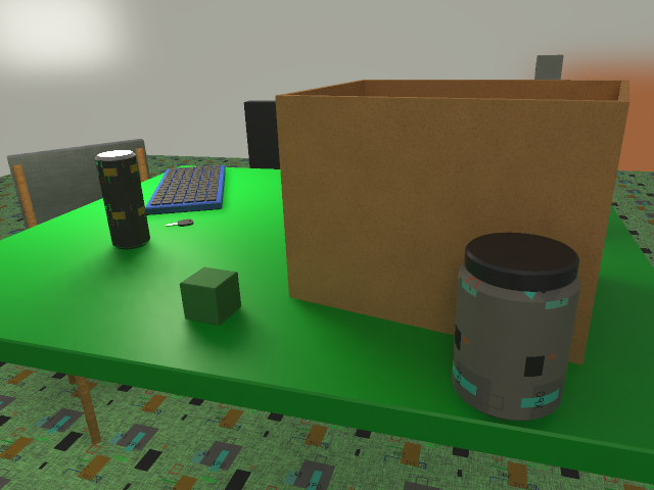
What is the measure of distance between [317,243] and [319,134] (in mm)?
114

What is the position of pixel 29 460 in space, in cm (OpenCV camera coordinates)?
(-89.9, 65.2, 153.9)

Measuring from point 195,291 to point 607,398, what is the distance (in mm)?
379

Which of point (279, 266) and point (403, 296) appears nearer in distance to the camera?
point (403, 296)

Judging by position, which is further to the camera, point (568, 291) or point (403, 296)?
point (403, 296)

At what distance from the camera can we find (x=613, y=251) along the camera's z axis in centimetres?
66.4

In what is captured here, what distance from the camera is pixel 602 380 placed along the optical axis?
0.420 m

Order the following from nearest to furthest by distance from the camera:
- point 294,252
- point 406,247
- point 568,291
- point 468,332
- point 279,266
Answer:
point 568,291 → point 468,332 → point 406,247 → point 294,252 → point 279,266

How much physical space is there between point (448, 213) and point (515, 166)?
0.070 meters

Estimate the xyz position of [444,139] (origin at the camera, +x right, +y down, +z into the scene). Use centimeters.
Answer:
(9.9, -8.9, 43.0)

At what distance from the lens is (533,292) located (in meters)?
0.338

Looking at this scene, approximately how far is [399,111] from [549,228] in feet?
0.519

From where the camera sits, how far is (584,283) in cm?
41.6

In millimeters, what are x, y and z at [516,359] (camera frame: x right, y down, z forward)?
(131, 80, 353)

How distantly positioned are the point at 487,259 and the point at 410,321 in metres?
0.172

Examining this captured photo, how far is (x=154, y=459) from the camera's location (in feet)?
5.006

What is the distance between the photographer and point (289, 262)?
1.833 feet

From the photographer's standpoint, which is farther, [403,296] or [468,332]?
[403,296]

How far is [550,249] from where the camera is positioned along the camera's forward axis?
365 millimetres

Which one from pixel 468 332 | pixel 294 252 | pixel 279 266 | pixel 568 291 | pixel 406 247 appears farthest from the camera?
pixel 279 266

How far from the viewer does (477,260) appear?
0.354m

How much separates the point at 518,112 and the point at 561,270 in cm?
13.4

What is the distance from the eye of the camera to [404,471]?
1453 mm
